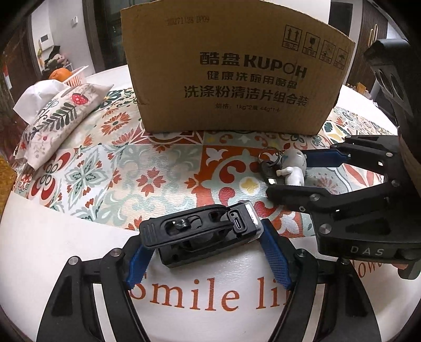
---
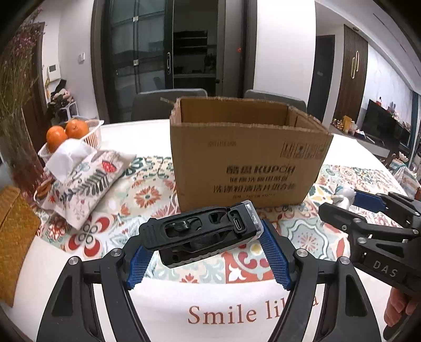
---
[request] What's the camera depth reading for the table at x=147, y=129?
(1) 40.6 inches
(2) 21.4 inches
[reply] (2) 21.4 inches
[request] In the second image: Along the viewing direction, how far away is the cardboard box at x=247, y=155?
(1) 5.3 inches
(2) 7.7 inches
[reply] (2) 7.7 inches
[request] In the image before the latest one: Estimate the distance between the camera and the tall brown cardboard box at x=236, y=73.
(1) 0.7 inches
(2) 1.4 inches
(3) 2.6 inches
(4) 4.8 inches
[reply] (4) 4.8 inches
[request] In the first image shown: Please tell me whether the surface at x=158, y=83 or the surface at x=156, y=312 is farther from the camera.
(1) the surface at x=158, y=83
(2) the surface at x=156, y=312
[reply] (1) the surface at x=158, y=83
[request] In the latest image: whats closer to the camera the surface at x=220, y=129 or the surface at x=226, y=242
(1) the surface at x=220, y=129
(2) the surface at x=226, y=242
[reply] (2) the surface at x=226, y=242
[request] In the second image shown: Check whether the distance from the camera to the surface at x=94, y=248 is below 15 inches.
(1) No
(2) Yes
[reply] (2) Yes
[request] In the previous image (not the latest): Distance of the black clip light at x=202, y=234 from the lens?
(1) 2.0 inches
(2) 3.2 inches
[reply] (2) 3.2 inches
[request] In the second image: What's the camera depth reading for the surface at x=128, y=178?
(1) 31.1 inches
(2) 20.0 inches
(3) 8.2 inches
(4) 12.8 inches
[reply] (4) 12.8 inches
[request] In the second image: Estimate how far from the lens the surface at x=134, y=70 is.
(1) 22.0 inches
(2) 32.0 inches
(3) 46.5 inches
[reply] (3) 46.5 inches
